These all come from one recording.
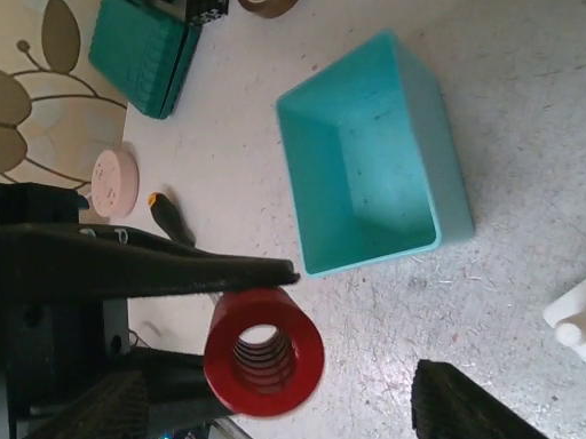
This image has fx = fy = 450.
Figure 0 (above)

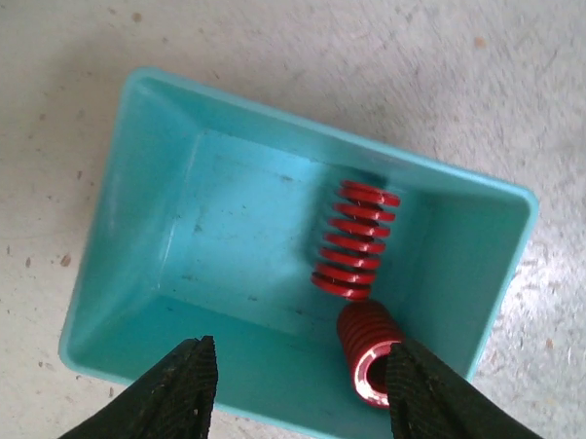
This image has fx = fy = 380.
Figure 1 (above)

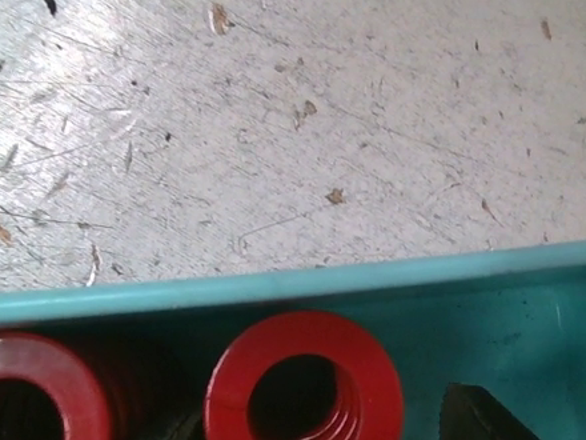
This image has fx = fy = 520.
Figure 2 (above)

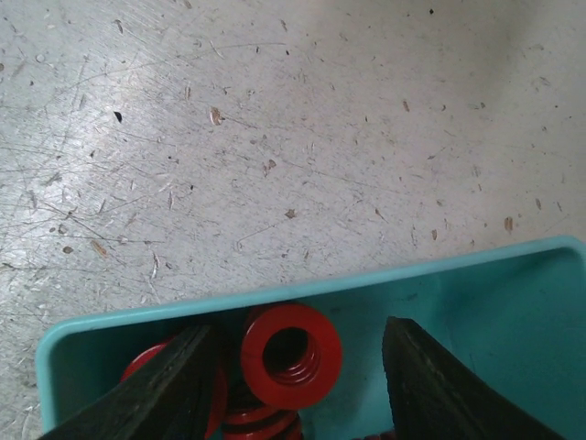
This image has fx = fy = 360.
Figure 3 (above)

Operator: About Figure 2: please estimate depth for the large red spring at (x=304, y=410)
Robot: 0.116 m from the camera.
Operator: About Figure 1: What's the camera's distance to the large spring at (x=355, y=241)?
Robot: 0.166 m or so.
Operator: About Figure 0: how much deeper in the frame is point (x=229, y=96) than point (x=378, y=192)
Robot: Roughly 0.137 m farther from the camera.
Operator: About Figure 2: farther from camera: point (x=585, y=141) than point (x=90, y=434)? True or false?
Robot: True
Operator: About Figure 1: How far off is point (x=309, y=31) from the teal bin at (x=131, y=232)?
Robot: It's about 0.128 m.
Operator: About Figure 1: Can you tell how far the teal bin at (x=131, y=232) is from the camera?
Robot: Roughly 0.155 m from the viewpoint.
